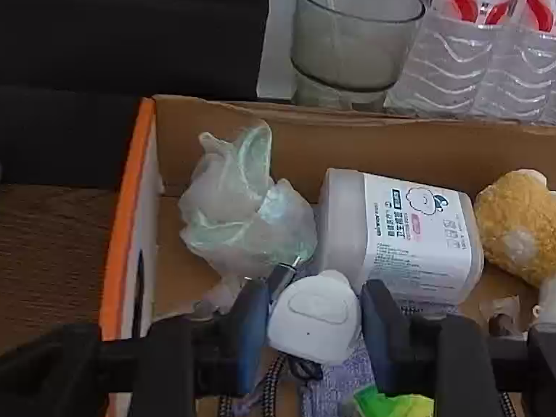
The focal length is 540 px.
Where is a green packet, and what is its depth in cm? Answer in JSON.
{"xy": [395, 413], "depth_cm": 20.1}
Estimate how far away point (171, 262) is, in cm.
27.8
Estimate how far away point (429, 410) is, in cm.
20.5
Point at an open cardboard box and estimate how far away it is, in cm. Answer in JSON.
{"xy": [377, 126], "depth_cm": 30.0}
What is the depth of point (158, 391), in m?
0.072
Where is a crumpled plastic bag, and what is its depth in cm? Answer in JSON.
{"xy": [245, 207], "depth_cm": 25.2}
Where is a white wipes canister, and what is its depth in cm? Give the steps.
Location: (398, 232)
Edges: (317, 227), (483, 260)
Size in the image = sqrt((483 - 317)**2 + (260 - 227)**2) = 169 px
True size ~ 8.6 cm
Depth = focal length * true size / size in the image = 540 * 8.6 / 169 = 27.5 cm
